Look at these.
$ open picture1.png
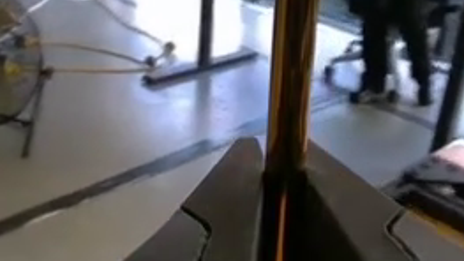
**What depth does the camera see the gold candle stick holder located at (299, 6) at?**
79 millimetres

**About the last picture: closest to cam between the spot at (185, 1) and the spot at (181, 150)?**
The spot at (181, 150)

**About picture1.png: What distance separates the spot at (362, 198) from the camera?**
80 millimetres

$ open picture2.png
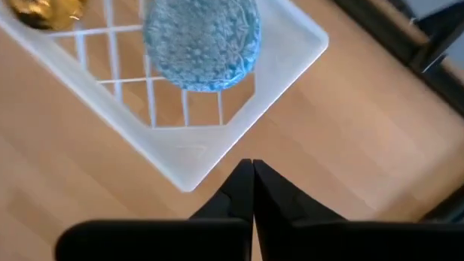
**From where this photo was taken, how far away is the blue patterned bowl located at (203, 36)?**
125 millimetres

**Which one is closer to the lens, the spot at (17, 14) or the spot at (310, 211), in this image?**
The spot at (310, 211)

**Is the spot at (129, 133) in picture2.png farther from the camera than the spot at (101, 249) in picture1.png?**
No

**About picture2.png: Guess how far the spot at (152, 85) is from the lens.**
325 millimetres

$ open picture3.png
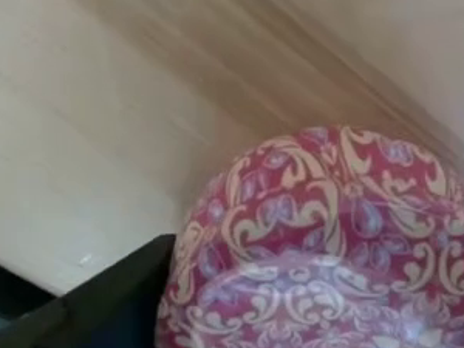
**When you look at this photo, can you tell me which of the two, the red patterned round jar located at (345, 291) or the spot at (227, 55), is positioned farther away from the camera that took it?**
The spot at (227, 55)

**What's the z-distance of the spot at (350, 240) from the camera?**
75 millimetres

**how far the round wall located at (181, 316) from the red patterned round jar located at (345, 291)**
27 millimetres

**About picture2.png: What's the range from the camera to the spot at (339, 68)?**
296 millimetres

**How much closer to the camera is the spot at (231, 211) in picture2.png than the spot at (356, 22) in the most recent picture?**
33 millimetres

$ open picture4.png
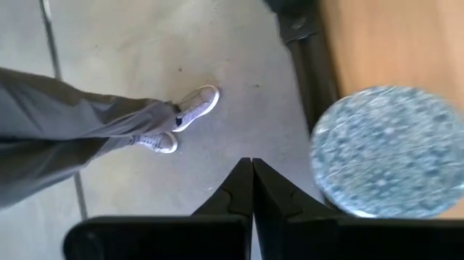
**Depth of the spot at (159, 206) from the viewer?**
1251 millimetres

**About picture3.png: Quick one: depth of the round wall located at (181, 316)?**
83 millimetres

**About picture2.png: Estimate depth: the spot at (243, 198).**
70 millimetres

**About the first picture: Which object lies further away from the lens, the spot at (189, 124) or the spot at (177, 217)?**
The spot at (189, 124)

